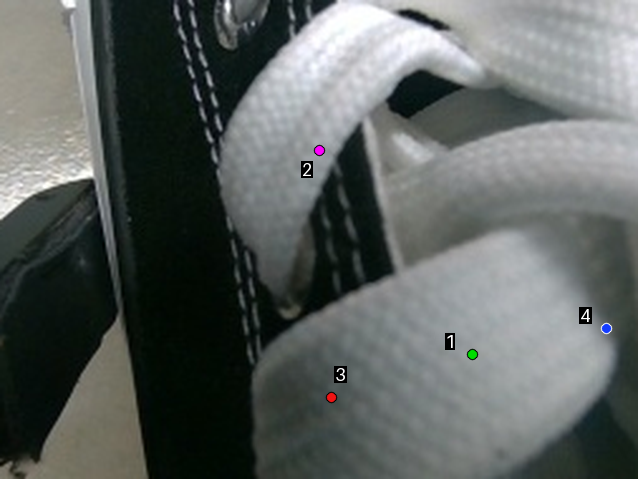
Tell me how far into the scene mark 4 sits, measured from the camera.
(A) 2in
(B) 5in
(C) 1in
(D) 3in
(A) 2in
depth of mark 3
2in
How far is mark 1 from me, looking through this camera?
2in
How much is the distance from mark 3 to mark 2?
1in
